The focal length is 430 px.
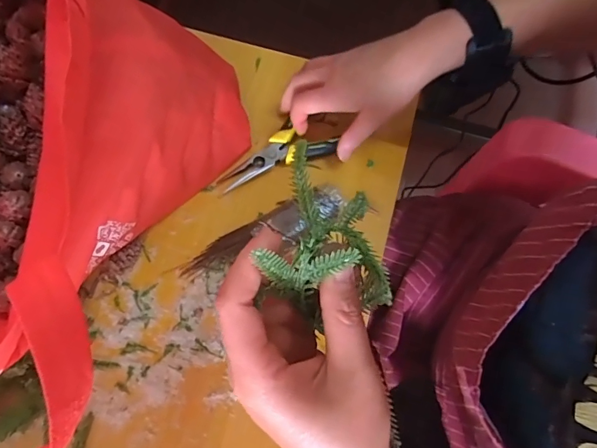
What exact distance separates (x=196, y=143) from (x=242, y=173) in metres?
0.06

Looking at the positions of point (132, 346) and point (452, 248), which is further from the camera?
point (452, 248)

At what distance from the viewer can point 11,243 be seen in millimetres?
314

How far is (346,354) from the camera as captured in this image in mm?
190

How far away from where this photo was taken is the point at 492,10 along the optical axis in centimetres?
32.9

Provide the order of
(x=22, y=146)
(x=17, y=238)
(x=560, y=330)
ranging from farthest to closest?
(x=22, y=146) > (x=17, y=238) > (x=560, y=330)

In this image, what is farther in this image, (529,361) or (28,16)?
(28,16)

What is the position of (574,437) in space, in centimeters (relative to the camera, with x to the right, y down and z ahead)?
(12.7, 9.9, 19.9)

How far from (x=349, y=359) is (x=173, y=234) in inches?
10.04

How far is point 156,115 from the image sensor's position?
332mm

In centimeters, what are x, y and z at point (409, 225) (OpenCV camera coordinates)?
(11.6, 0.1, 45.0)

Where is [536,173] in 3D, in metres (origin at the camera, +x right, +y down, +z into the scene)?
(0.250, -0.053, 0.453)

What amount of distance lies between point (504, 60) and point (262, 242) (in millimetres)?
285

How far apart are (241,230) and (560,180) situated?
0.33 meters

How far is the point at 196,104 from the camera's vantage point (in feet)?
1.18

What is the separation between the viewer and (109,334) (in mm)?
367

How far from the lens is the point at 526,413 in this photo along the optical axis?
226 millimetres

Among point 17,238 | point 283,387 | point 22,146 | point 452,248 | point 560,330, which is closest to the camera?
point 283,387

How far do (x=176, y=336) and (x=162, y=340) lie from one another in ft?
0.04

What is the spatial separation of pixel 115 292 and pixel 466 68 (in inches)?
13.97

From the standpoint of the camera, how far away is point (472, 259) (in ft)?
1.43

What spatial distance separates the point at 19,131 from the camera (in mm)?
340

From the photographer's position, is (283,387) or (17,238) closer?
(283,387)
